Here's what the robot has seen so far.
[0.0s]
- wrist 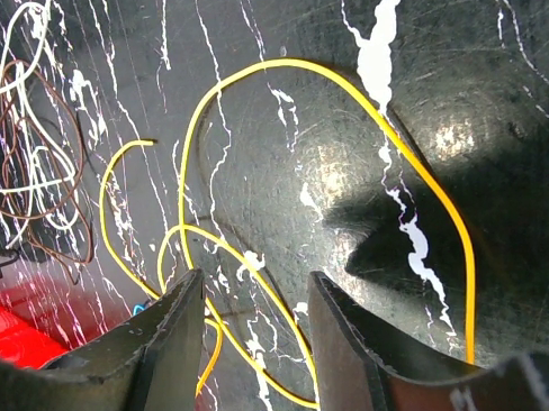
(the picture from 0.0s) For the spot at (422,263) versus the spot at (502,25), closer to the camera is the spot at (502,25).
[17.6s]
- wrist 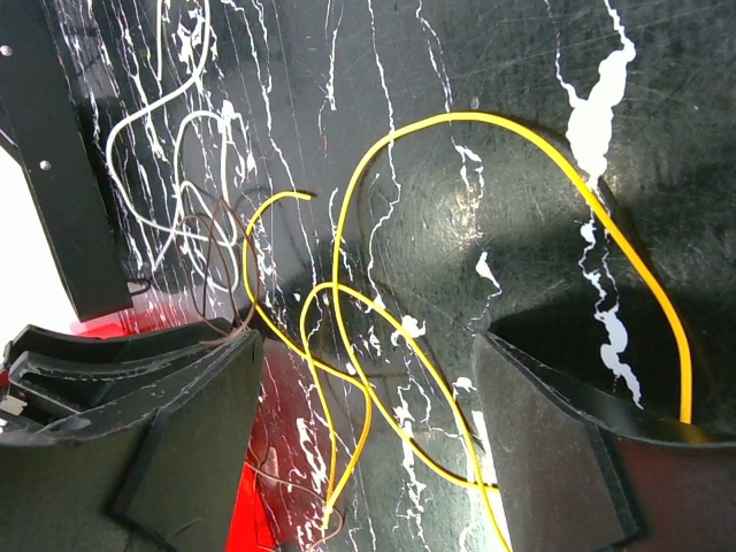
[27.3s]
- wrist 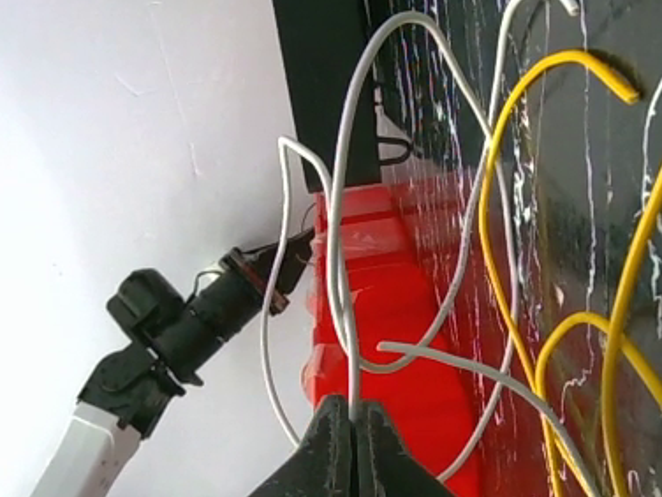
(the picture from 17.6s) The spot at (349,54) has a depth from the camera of 15.7 cm.
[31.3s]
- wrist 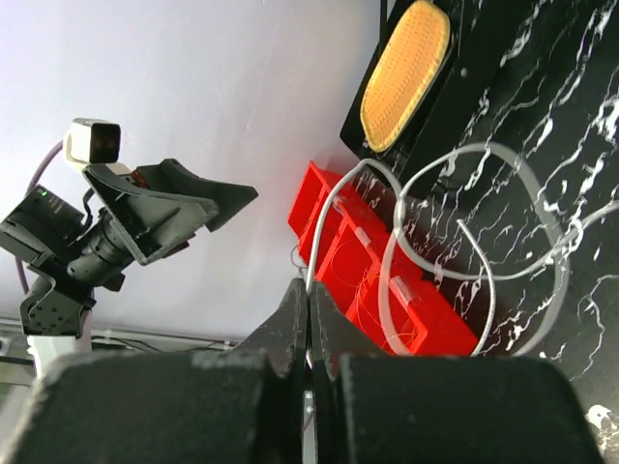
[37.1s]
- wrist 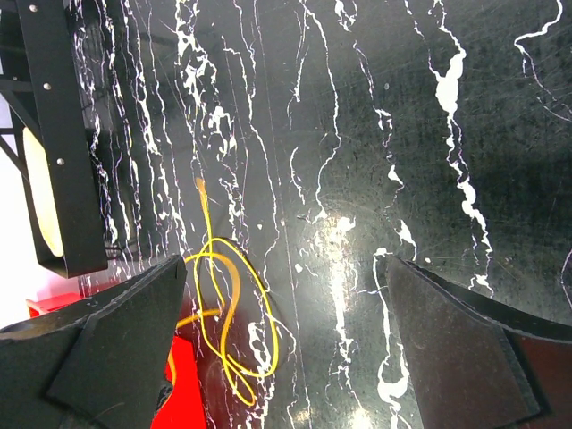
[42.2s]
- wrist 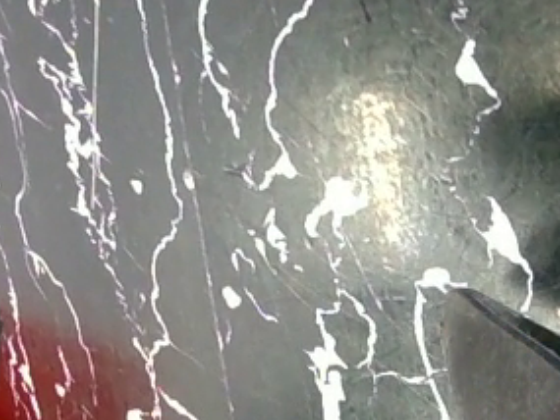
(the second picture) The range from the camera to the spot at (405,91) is 14.4 cm.
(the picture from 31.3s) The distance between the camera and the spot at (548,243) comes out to 33.6 cm.
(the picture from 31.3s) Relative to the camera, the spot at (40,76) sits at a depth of 59.6 cm.
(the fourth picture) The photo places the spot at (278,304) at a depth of 93.3 cm.
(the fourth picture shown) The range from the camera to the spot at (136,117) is 65.5 cm.
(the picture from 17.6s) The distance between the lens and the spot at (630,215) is 10.5 cm.
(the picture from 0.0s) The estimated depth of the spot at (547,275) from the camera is 10.8 cm.
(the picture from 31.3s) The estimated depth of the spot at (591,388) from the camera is 28.1 cm.
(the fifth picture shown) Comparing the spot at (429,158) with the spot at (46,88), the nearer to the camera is the spot at (429,158).
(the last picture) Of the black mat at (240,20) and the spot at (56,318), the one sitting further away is the spot at (56,318).
